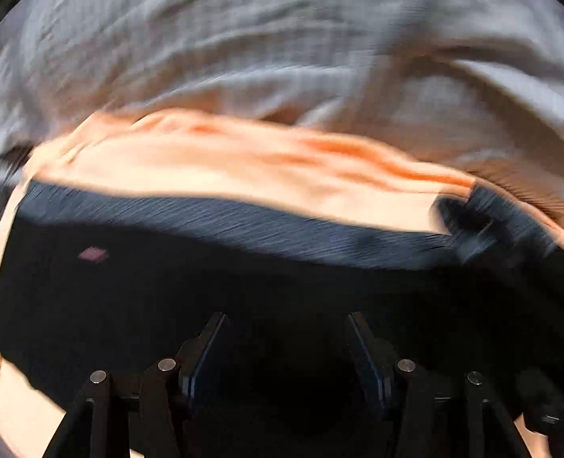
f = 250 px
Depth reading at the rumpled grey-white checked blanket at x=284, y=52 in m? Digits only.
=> 0.144
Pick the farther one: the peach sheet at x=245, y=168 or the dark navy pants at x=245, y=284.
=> peach sheet
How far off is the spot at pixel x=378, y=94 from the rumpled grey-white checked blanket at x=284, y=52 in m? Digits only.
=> 0.078
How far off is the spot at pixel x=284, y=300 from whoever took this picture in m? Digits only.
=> 0.135
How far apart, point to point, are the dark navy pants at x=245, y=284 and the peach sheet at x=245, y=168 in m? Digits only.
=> 0.091
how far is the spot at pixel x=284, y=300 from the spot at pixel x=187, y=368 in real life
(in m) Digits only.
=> 0.075
